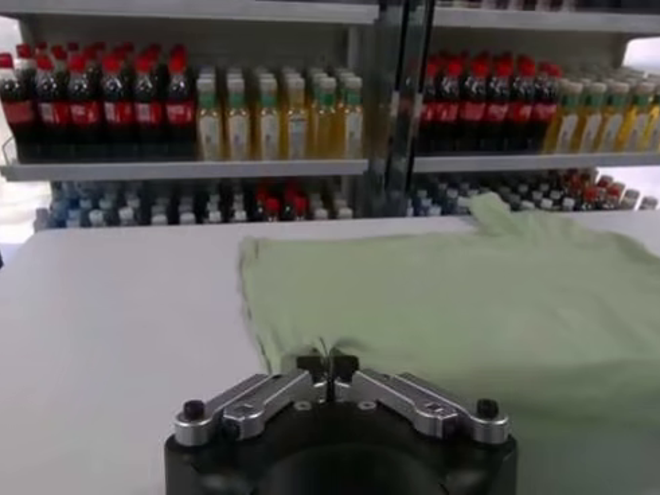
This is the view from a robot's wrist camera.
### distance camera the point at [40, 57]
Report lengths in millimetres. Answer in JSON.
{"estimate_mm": 949}

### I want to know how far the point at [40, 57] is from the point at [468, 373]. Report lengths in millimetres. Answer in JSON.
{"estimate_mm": 1092}

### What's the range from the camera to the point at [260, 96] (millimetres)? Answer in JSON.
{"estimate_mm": 1056}

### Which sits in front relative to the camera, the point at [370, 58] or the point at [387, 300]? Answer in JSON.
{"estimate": "point at [387, 300]"}

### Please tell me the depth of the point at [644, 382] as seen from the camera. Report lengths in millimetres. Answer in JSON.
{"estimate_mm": 376}

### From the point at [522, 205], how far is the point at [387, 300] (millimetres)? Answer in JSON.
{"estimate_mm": 1026}

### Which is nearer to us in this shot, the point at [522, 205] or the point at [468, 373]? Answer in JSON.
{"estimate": "point at [468, 373]"}

